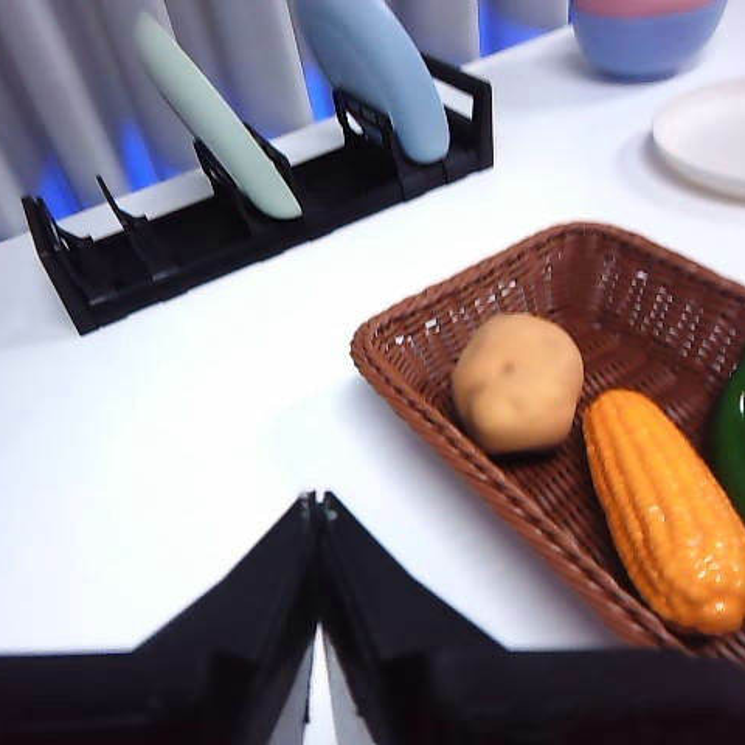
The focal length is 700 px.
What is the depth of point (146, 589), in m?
0.374
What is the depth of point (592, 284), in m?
0.450
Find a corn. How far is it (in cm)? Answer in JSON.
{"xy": [675, 528], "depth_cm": 29.3}
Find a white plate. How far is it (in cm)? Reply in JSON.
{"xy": [728, 135], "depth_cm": 60.6}
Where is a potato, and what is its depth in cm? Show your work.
Position in the image: (517, 373)
Edges: (452, 384), (581, 384)
Apparent size = 581 - 452 = 129 px
Actual size ≈ 6.5 cm
Depth = focal length · actual size / apparent size = 700 · 6.5 / 129 = 35.3 cm
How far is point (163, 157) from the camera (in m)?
0.768
